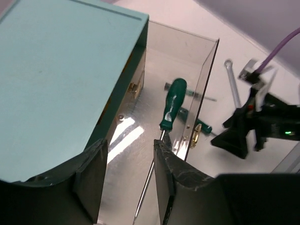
> distance left right from fingers to the chest at [56, 74]?
a: right 11.2 cm
b: left 11.2 cm
b
> Which way, and how far, should the hand shift sideways to be centered on the open drawer at [206, 74]?
a: left 11.4 cm
b: right 11.4 cm
b
> In the approach direction, what's the distance between the fingertips and the chest at [56, 74]?
a: 31.7 cm
b: 67.9 cm
c: 14.8 cm
c
> Check whether the long screwdriver at [172, 104] sits less than 48 cm away from the jaw tips.
a: No
b: Yes
b
> Does the TCP fall short of the open drawer at [206, 74] after 35 cm along its heading?
a: Yes
b: No
b
